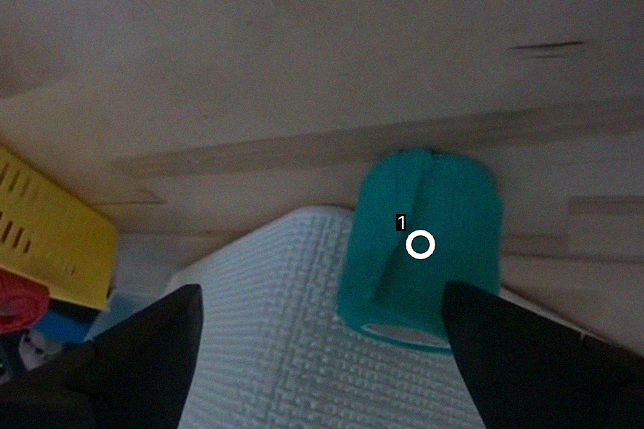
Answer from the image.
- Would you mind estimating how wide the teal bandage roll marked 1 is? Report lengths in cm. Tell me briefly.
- Looks like 4.6 centimeters.
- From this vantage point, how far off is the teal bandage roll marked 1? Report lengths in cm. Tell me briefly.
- Looks like 12.3 centimeters.
